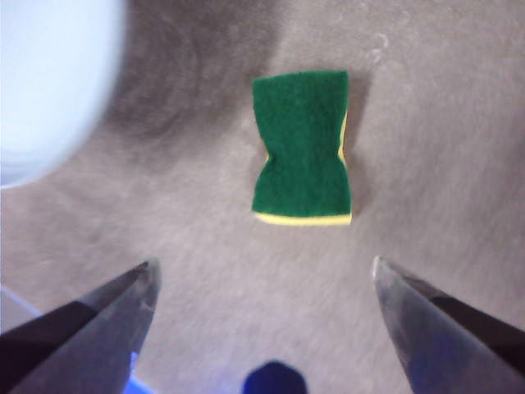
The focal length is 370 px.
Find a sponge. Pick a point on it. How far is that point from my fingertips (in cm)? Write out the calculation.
Where the fingertips would meet: pixel (268, 267), depth ~ 13.4 cm
Sponge: pixel (299, 107), depth ~ 25.0 cm
Ahead = object depth - fingertip depth = 25.0 - 13.4 = 11.6 cm
Right of the fingertips ~ 2.1 cm
Down from the fingertips ~ -8.6 cm
Straight-line distance = sqrt(ahead**2 + right**2 + down**2) = sqrt(11.6**2 + 2.1**2 + (-8.6)**2) = 14.6 cm
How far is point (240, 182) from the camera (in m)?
0.293
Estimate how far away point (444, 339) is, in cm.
9.2
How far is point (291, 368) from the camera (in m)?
0.266
